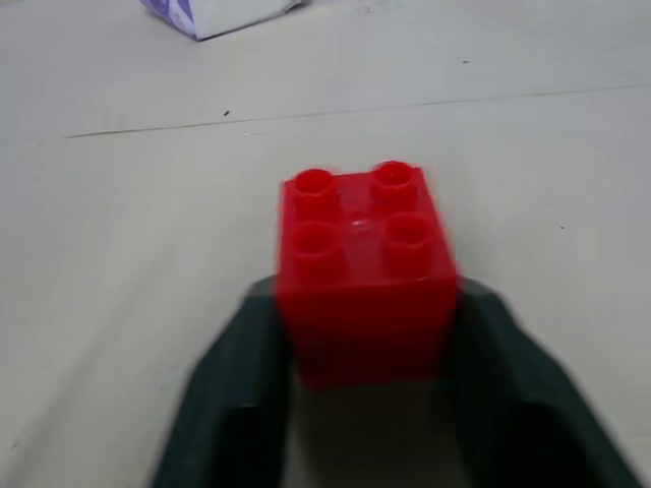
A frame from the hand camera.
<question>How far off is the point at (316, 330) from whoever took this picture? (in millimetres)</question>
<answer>~74 millimetres.</answer>
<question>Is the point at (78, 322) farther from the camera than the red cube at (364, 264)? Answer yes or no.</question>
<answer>Yes.</answer>
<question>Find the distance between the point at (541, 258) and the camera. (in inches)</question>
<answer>~4.3 inches.</answer>
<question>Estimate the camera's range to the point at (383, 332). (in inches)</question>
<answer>~2.9 inches.</answer>
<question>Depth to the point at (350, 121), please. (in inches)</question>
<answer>~6.9 inches.</answer>
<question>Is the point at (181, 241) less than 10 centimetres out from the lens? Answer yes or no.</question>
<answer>No.</answer>
